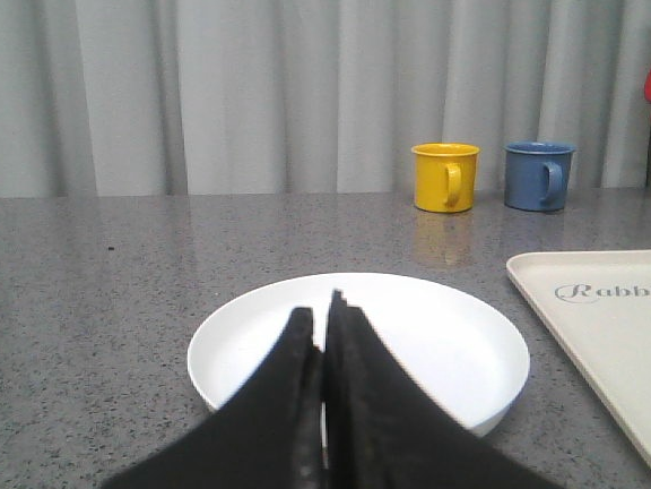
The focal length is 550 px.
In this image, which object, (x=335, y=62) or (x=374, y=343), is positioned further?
(x=335, y=62)

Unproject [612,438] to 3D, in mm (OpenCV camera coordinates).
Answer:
(131, 88, 258)

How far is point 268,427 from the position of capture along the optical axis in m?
0.074

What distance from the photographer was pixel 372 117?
693 millimetres

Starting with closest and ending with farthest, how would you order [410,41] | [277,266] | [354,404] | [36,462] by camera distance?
[354,404]
[36,462]
[277,266]
[410,41]

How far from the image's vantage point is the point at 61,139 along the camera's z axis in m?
0.722

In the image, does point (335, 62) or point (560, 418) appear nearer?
point (560, 418)

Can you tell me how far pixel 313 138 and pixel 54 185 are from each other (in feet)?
1.138

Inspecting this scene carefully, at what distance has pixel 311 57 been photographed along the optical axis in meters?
0.679

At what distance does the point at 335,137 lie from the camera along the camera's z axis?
0.712 metres

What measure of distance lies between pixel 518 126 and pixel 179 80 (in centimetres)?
43.4

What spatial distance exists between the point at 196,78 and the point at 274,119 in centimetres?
10.6

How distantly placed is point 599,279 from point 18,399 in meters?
0.395

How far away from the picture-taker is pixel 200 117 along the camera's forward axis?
69.5 centimetres

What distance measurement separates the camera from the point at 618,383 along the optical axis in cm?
29.5

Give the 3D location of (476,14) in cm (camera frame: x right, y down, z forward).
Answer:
(18.0, -27.5, 65.4)

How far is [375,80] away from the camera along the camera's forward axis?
678 mm

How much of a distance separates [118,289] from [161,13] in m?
0.391

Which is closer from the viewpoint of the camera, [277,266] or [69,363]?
[69,363]

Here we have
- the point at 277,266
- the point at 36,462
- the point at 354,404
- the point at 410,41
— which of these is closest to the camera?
the point at 354,404

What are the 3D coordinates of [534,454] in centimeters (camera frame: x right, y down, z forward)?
(9.2, 9.3, 25.1)

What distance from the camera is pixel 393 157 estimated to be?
720mm

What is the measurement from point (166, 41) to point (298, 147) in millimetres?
207
